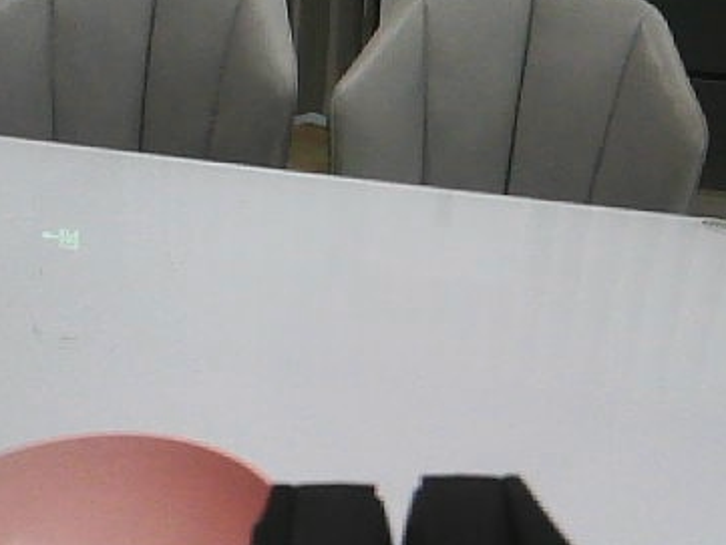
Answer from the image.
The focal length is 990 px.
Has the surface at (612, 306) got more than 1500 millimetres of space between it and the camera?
No
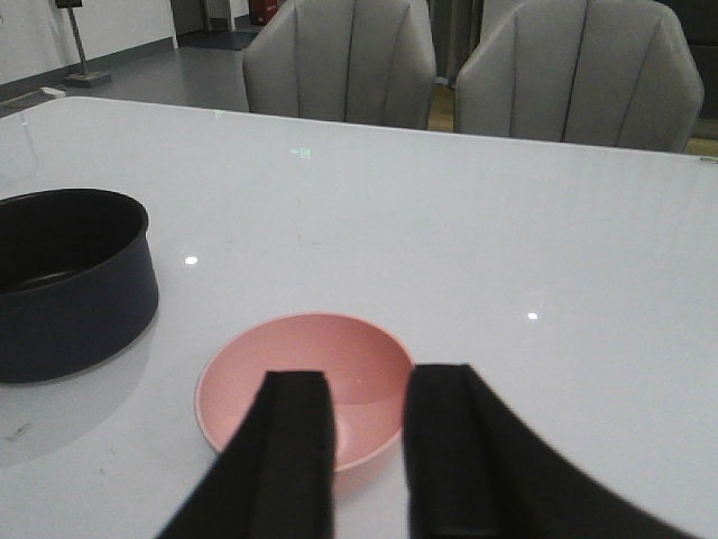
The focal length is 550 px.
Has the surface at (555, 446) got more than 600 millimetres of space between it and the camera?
No
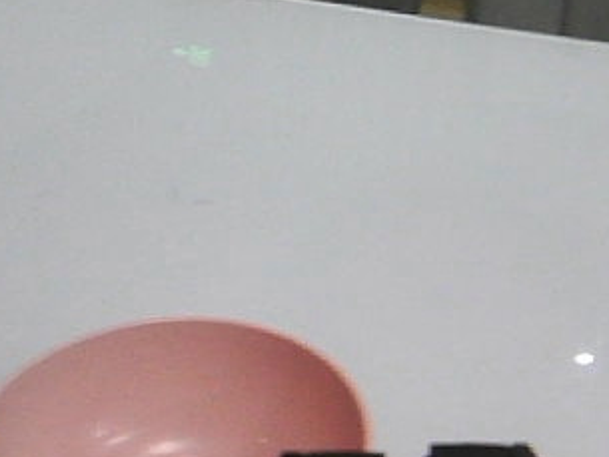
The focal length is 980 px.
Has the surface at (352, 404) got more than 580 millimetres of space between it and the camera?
No
